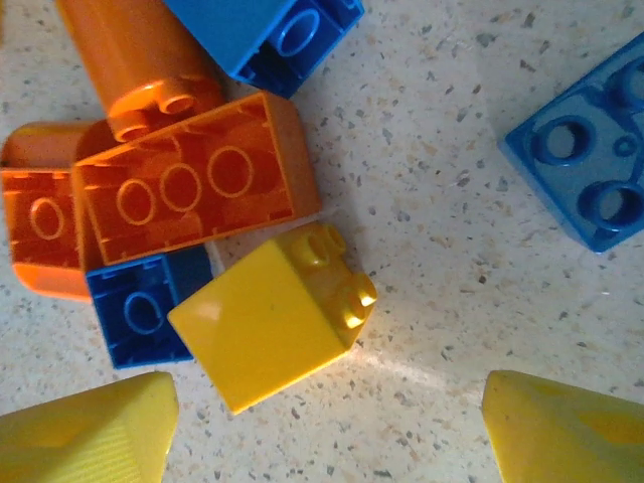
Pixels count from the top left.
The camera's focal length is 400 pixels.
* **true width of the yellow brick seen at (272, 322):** 3.1 centimeters
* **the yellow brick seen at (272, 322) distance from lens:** 9.3 centimeters
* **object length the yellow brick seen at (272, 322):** 4.7 centimeters
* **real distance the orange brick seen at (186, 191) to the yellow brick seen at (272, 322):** 4.5 centimeters
